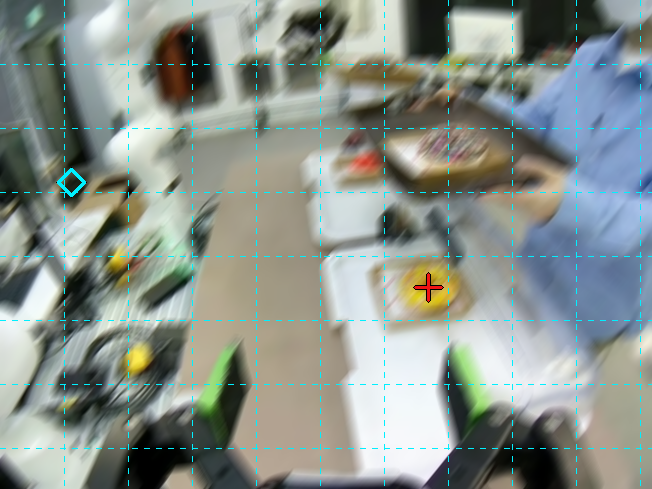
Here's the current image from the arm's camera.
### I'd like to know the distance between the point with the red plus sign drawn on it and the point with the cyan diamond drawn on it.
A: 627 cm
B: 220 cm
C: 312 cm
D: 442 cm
C

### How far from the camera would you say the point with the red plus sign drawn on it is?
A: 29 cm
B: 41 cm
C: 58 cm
C

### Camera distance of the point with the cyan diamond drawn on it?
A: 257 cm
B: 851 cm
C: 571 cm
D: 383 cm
A

